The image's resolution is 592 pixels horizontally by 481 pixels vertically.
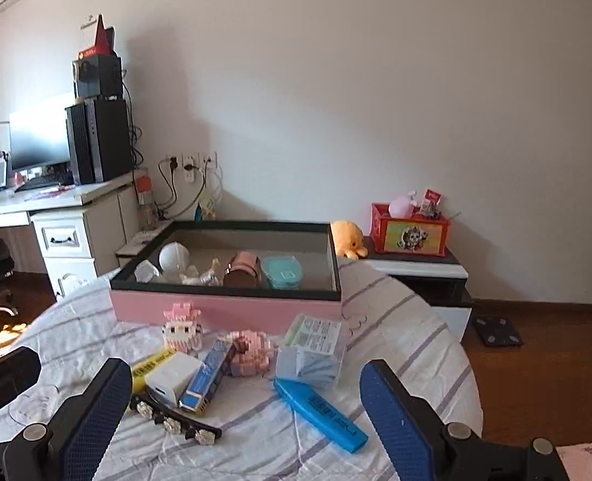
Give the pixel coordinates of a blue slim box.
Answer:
(208,380)

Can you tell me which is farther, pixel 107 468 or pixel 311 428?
pixel 311 428

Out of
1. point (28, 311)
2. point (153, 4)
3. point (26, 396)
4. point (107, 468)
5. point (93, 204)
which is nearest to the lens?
point (107, 468)

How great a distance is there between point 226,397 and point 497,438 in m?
1.17

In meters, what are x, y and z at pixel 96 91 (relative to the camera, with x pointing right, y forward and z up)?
(-0.820, 1.153, 0.673)

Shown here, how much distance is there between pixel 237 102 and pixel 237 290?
50.91 inches

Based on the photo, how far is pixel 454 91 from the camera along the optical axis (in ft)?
4.46

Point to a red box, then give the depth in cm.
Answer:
[411, 235], 138.2 cm

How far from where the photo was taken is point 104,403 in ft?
0.25

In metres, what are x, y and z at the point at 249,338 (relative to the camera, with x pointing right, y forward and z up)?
(-0.047, 0.331, -0.100)

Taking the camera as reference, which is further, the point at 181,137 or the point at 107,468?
the point at 181,137

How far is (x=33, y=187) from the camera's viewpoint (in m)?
1.35

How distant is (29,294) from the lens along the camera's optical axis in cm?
168.1

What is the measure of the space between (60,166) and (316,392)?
1809 millimetres

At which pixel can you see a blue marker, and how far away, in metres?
[321,414], 0.248 metres

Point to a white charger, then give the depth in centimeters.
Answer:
(172, 378), 27.0 centimeters

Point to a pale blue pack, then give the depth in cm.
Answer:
[313, 352], 28.3 cm

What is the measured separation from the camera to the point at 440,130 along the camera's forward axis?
142.9 centimetres

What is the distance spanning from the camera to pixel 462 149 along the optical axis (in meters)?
1.45

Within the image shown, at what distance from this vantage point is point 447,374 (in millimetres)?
306

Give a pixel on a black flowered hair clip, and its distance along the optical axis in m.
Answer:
(174, 423), 0.229 m

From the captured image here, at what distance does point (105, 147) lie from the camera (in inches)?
48.34

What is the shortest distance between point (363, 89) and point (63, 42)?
1632 mm
